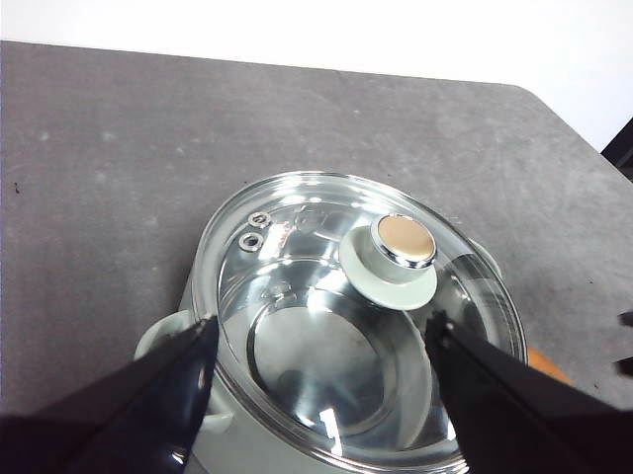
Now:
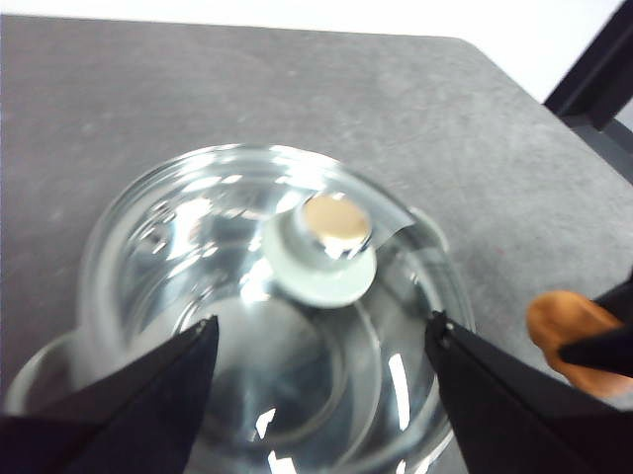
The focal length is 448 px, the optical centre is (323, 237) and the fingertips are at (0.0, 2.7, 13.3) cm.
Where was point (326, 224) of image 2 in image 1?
[397, 241]
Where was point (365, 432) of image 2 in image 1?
[414, 437]
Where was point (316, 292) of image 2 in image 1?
[384, 299]
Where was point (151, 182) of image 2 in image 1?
[249, 196]
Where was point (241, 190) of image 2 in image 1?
[319, 211]
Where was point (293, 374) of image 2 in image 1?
[350, 378]
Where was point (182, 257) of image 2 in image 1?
[265, 264]
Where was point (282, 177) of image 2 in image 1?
[356, 202]
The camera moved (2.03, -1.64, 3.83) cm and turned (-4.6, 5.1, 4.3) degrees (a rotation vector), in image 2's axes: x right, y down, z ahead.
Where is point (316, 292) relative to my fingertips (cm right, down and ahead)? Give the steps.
Same point in image 1: (384, 299)
Lens distortion: small
Without the rotation = (384, 299) rotated by (4.6, -5.1, -4.3) degrees = (347, 259)
Shift in y = 259 − 292 = -33 px
Pixels from centre = 259 − 237 = 22 px
Depth = (focal length × move down − pixels from centre × move ahead) ÷ shift = (448 × (-1.64) − 22 × 3.83) ÷ (-33) = (-734.72 − 84.26) ÷ (-33) = -818.98 ÷ (-33) = 24.8 cm
Right of the camera = (x − centre x) × depth ÷ focal length = (316 − 323) × 24.8 ÷ 448 = -0.4 cm
Down from the camera = (y − centre y) × depth ÷ focal length = (292 − 237) × 24.8 ÷ 448 = 3.0 cm
From the fingertips = (right, down, depth) − fingertips = (-0.4, 3.0, 24.8) − (0.0, 2.7, 13.3) = (-0.4, 0.3, 11.5) cm
Would the fingertips close on that exact spot? no
